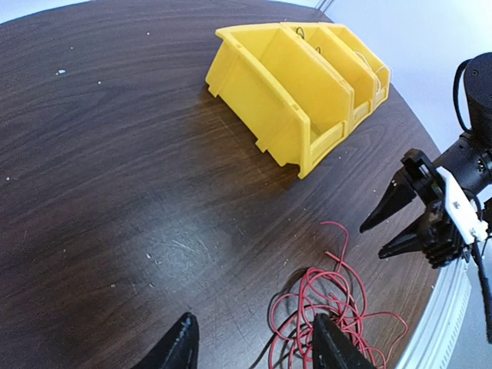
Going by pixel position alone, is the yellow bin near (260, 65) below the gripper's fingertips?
No.
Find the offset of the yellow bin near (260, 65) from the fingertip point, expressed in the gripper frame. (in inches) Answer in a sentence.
It's 0.2 inches right, 4.1 inches up and 7.9 inches forward.
